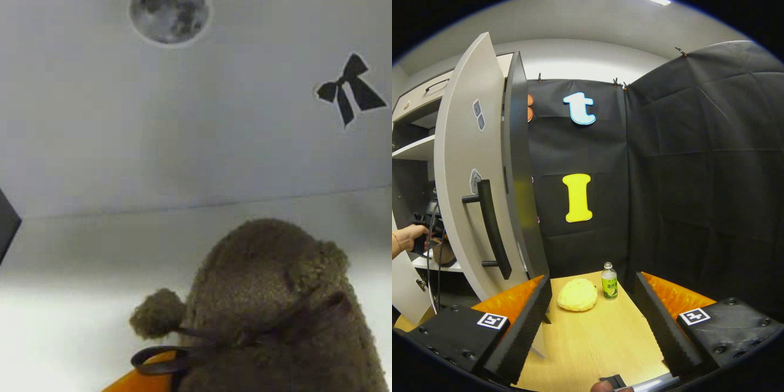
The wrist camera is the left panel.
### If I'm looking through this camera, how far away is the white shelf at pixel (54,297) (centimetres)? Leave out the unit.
22.6

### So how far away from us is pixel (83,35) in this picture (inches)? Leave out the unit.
6.8

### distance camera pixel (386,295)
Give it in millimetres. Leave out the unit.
190

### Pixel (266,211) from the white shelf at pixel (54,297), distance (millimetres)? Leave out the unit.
156

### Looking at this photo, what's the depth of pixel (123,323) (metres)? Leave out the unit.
0.205

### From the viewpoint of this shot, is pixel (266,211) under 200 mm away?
No

